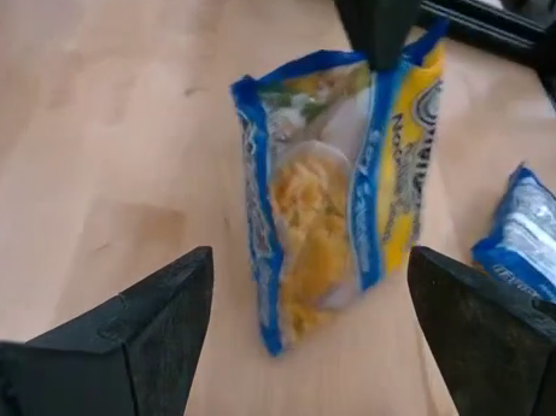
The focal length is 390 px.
[request] Suppose the blue noodle packet at (539, 252) stays put and the blue-and-yellow packet at (339, 119) gets nudged toward it. Seen from the camera, does the blue-and-yellow packet at (339, 119) slide right or left?
[reply] Right
[request] If a level laser beam moves upward across the image from its bottom, which of the blue-and-yellow packet at (339, 119) or the blue noodle packet at (539, 252) does it cross first?
[reply] The blue noodle packet
[request] If the blue-and-yellow packet at (339, 119) rolls and bumps the blue noodle packet at (539, 252), does the blue noodle packet at (539, 252) get pushed right or left as the camera sees it?
[reply] Right
[request] If a horizontal line swept up the image from its bottom edge, which would it touch first, the blue-and-yellow packet at (339, 119) or the blue noodle packet at (539, 252)?
[reply] The blue noodle packet
